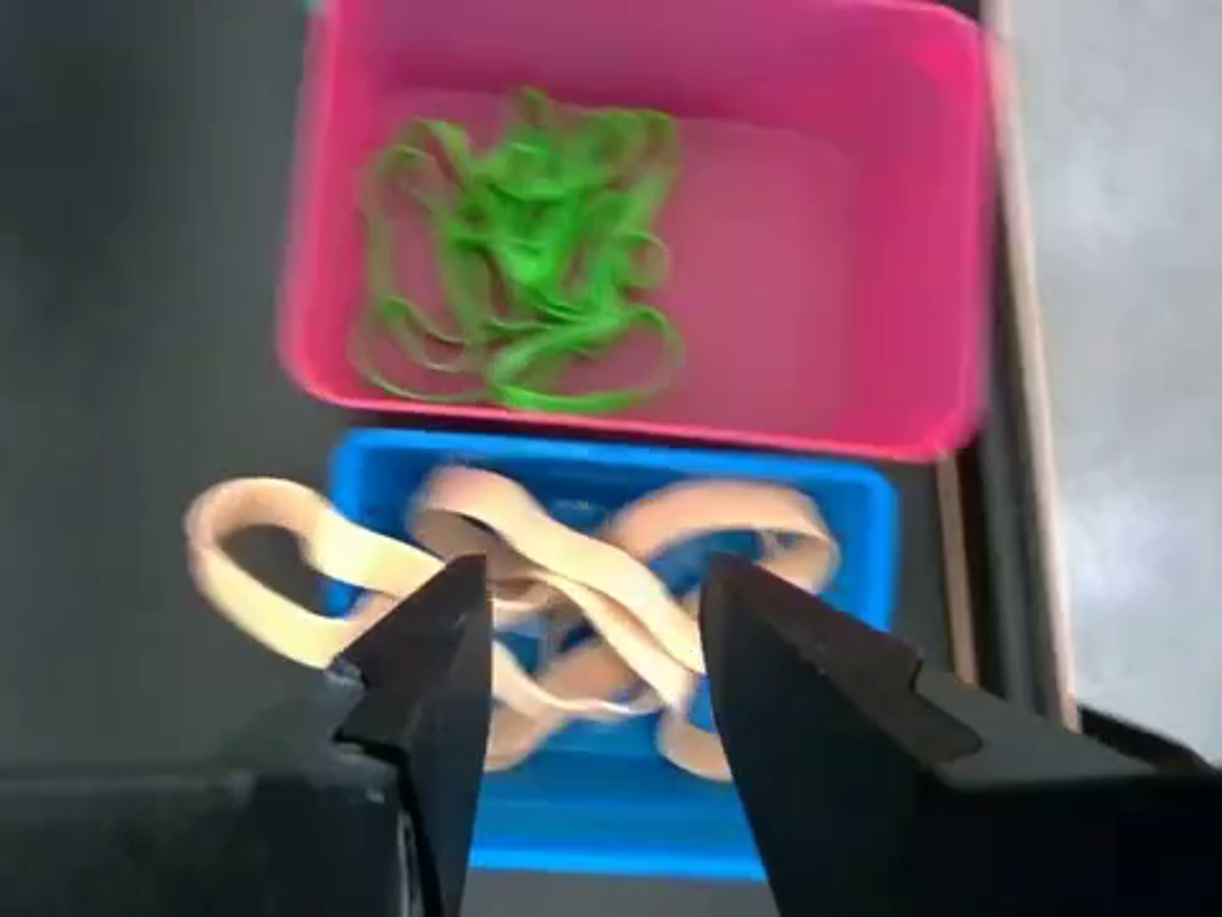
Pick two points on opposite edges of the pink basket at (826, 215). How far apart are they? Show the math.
Real span ≈ 18.6 cm
Edge pixels: (293, 204), (985, 234)
Span in pixels = sqrt((985 - 293)^2 + (234 - 204)^2) = 693 px
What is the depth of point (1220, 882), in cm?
3.7
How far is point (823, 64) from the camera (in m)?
0.254
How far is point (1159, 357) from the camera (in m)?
1.133
